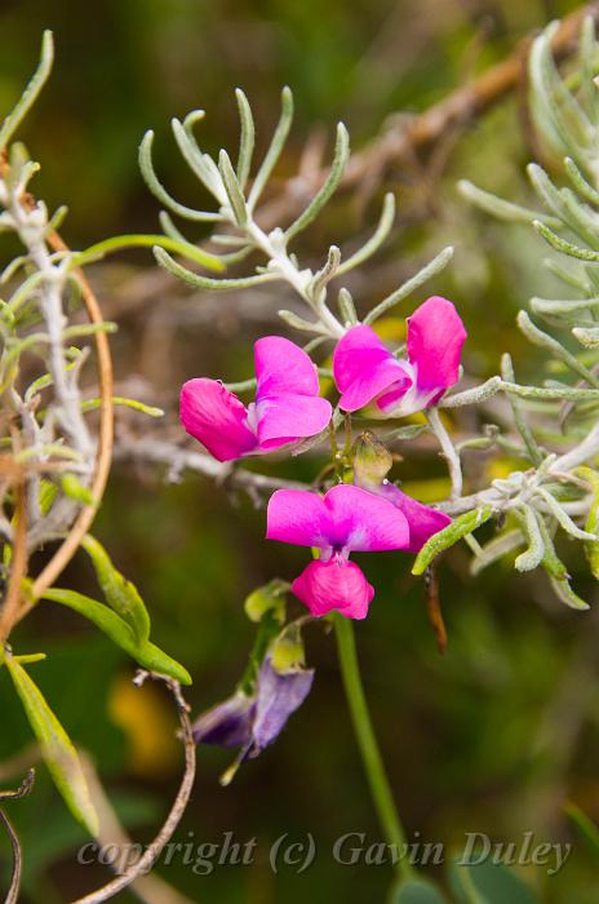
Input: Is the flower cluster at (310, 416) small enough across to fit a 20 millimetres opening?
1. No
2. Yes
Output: 1. No
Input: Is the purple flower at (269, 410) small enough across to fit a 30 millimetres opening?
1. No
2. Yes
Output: 2. Yes
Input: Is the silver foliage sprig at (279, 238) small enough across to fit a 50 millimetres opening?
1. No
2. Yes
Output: 2. Yes
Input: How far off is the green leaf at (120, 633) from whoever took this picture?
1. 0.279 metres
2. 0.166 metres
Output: 2. 0.166 metres
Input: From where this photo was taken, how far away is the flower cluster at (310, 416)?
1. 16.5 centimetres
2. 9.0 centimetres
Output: 1. 16.5 centimetres
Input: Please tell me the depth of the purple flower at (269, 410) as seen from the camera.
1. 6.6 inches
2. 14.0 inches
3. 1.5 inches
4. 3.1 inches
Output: 1. 6.6 inches
